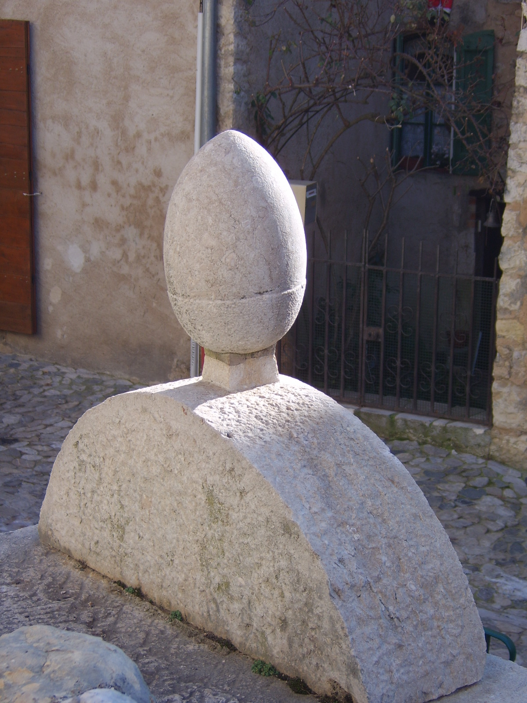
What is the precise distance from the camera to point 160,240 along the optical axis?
638 centimetres

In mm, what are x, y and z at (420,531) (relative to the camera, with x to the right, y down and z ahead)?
(475, 544, 2395)

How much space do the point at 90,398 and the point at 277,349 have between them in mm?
1538

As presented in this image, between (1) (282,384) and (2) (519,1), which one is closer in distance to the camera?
(1) (282,384)

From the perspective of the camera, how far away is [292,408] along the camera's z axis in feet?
8.36

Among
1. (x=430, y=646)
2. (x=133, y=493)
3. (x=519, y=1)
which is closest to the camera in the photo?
(x=430, y=646)

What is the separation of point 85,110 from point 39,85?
0.51m

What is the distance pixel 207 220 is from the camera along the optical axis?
239 centimetres

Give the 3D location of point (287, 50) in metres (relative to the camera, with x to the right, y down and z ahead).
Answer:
(0.19, -2.36, 6.20)

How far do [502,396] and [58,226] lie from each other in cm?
395

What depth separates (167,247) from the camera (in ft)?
8.29

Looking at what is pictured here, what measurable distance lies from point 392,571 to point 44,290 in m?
5.34

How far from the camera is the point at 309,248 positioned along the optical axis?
625cm

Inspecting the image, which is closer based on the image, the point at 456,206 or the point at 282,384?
the point at 282,384

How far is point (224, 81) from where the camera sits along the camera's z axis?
5934mm

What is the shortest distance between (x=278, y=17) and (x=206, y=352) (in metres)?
4.52

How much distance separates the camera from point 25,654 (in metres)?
1.94

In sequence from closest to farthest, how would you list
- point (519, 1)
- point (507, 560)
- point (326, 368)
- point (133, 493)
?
point (133, 493), point (507, 560), point (326, 368), point (519, 1)

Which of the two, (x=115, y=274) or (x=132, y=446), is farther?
(x=115, y=274)

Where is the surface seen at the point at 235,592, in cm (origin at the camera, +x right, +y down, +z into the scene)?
(-8, 72, 238)

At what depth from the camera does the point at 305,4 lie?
6672mm

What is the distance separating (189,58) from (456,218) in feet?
12.1

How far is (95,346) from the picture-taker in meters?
6.84
